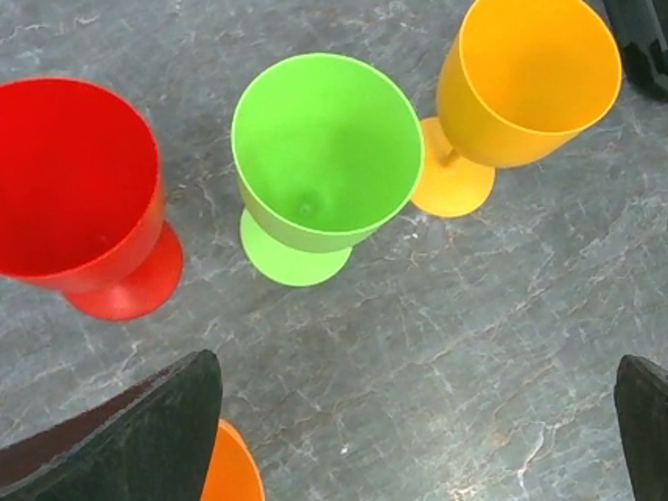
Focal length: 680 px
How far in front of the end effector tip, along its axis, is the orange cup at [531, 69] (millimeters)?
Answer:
Counting only the direction the gripper points, the orange cup at [531, 69] is ahead of the jaw tips by 260 millimeters.
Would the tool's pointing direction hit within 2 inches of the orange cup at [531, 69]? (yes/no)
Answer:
no
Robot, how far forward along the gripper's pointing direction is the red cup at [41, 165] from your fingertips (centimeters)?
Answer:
The approach-axis offset between the TCP and the red cup at [41, 165] is 15.9 centimeters.
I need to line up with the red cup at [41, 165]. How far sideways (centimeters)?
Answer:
Measured left/right from the fingertips, the red cup at [41, 165] sits 17.5 centimeters to the left.
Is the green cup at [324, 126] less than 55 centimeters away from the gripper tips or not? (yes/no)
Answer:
yes
